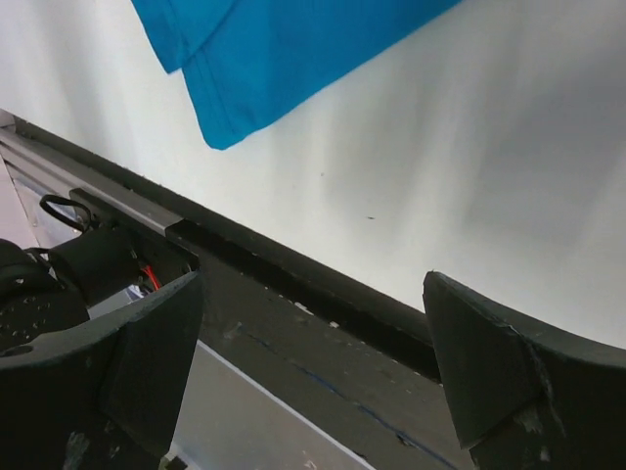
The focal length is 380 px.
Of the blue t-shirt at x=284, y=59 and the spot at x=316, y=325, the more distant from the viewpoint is the spot at x=316, y=325.
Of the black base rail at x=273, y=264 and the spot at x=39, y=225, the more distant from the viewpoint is the spot at x=39, y=225.
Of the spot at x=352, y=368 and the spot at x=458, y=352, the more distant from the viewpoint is the spot at x=352, y=368.
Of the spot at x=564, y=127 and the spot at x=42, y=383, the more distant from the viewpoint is the spot at x=564, y=127.
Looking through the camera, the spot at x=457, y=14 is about 138 mm away.
